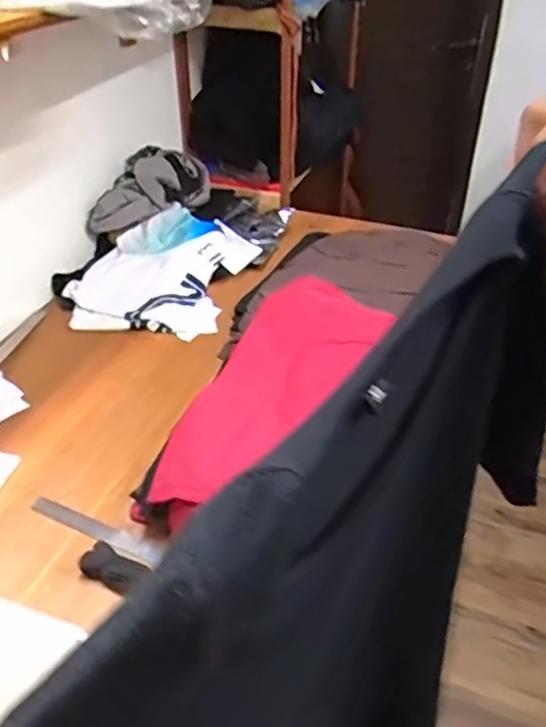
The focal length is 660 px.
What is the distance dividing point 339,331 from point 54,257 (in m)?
0.72

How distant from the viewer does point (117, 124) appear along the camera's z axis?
1.64 m

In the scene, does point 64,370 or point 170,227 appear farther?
point 170,227

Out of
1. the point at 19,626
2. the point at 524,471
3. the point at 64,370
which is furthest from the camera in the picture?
the point at 64,370

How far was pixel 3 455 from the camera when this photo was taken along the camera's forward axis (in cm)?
109.8

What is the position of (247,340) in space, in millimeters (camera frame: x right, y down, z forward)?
(-45, -42, 1172)

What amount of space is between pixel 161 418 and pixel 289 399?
0.24m

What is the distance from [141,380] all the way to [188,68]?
1022 mm

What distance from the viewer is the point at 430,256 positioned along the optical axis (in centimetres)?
163.1

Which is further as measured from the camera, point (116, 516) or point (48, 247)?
point (48, 247)

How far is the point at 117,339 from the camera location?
136.7 cm

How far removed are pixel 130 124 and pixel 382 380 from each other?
5.314 ft

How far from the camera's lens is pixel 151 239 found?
1.54m

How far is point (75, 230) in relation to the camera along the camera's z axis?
1559 mm

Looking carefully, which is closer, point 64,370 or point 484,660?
point 64,370

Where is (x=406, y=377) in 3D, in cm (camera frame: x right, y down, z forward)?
(4.4, 0.4, 21.6)

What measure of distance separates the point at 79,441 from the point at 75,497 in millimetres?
120

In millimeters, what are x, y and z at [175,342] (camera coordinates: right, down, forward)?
(-198, -44, 1345)

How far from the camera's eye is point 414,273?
1.56 meters

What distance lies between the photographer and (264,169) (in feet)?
6.43

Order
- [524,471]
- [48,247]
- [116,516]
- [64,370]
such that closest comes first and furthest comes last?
[524,471], [116,516], [64,370], [48,247]

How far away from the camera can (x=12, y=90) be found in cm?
137.6

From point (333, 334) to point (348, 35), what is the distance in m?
1.32
